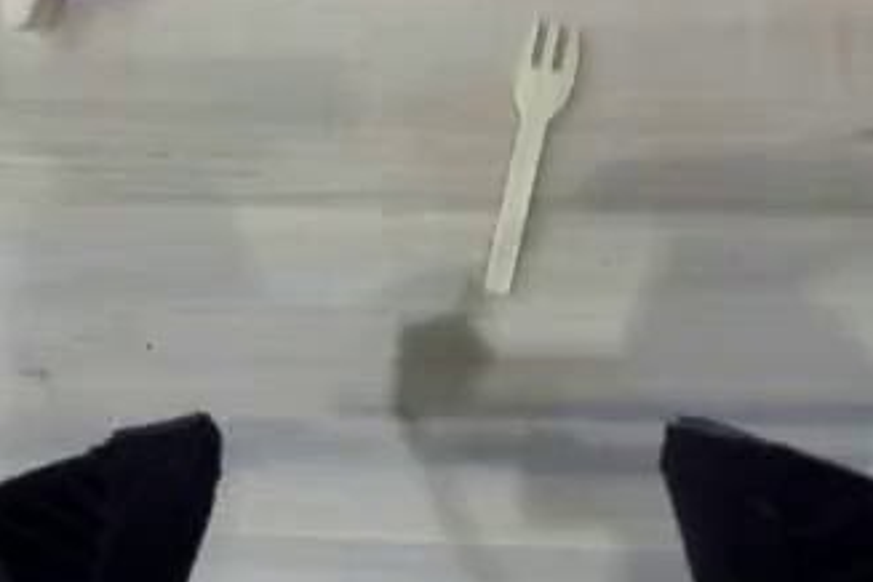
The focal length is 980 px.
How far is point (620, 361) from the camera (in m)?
0.411
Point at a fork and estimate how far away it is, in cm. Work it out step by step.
Position in the image: (545, 73)
Edge pixels: (486, 285), (560, 26)
Span in the image = sqrt((560 - 486)^2 + (285 - 26)^2) = 269 px
True span: about 10.9 cm
Distance = focal length * true span / span in the image = 980 * 10.9 / 269 = 39.7 cm
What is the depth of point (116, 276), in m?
0.426
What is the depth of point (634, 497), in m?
0.418
